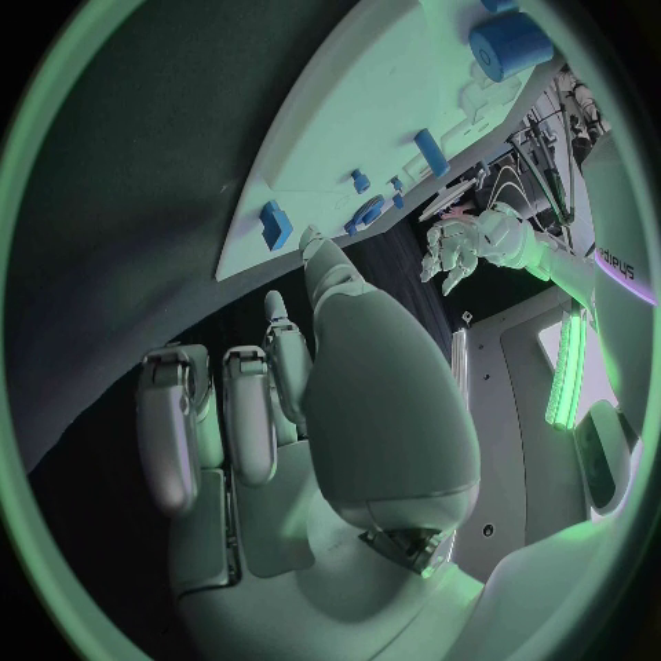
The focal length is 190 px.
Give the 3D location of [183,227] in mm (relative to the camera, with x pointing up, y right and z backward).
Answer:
(53, -92, -92)

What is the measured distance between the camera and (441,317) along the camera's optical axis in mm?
2389

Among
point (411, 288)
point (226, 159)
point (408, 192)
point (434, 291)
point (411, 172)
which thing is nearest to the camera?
point (226, 159)

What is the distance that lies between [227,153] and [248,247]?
100 millimetres

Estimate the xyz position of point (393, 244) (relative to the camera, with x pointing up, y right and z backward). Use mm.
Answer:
(642, 636, -1603)

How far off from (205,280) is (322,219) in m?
0.152

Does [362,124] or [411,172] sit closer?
[362,124]

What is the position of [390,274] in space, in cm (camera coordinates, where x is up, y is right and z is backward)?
(34.4, 50.7, -136.9)

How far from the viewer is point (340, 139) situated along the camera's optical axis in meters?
0.087

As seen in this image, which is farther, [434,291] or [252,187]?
[434,291]

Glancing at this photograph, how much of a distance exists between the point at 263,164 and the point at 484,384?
2649mm

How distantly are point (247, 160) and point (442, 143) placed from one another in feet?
0.844

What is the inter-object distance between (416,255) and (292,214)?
238.7cm

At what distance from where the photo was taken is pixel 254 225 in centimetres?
14.1

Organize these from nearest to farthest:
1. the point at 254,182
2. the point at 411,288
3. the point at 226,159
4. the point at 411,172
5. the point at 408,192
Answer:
the point at 226,159
the point at 254,182
the point at 411,172
the point at 408,192
the point at 411,288

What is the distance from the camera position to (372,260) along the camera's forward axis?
1.211 meters

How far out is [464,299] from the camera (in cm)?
269.6

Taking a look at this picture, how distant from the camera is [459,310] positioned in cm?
281.8

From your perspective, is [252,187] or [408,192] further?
[408,192]

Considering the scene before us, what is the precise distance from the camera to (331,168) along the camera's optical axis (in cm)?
11.1

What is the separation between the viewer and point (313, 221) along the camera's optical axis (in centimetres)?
20.7

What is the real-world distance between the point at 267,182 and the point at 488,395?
2.511 meters

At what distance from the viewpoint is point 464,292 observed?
2.657m
